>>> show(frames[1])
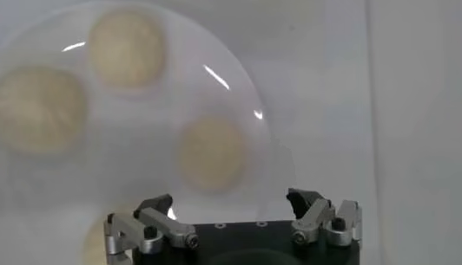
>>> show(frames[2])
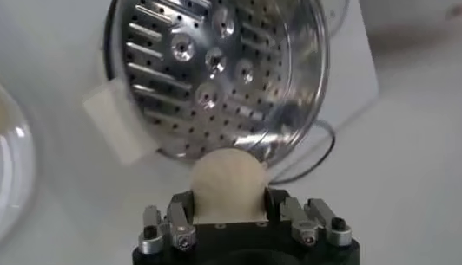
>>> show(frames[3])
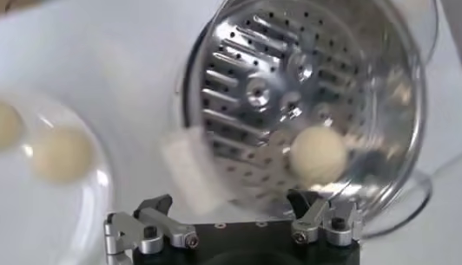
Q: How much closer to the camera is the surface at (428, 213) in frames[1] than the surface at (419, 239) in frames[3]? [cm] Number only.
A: 10.3
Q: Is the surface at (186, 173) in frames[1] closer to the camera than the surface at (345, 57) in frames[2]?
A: yes
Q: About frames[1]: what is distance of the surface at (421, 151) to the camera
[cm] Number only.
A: 49.6
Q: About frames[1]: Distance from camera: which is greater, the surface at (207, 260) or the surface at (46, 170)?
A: surface at (46, 170)
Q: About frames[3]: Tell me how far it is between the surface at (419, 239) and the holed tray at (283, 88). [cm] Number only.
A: 46.3
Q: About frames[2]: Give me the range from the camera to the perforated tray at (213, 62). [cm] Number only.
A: 40.0
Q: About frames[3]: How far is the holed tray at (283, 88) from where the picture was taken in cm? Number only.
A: 38.0
